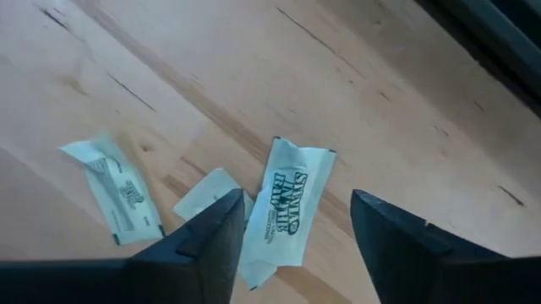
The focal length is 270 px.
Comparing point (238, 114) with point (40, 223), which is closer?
point (238, 114)

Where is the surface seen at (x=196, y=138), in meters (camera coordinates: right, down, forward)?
(-0.039, -0.007, 0.139)

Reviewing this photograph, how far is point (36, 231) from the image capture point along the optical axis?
0.529 feet

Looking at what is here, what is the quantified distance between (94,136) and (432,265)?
0.158 meters

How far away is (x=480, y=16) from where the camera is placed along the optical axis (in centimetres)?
10.6

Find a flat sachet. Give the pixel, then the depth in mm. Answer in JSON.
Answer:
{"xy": [287, 203], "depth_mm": 137}

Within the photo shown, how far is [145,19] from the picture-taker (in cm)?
12.8

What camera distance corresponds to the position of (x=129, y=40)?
0.131 m

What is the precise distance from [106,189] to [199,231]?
10.5 centimetres

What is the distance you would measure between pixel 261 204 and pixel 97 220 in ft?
0.320

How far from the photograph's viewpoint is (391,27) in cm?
11.9

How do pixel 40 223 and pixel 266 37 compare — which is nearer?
pixel 266 37

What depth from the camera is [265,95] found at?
131 millimetres

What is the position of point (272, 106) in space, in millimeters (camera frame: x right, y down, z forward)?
(-1, -22, 132)

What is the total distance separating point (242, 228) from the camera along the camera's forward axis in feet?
0.326

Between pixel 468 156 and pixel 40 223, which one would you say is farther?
pixel 40 223

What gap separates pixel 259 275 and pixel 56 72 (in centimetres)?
14.5

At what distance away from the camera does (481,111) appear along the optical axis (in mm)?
123
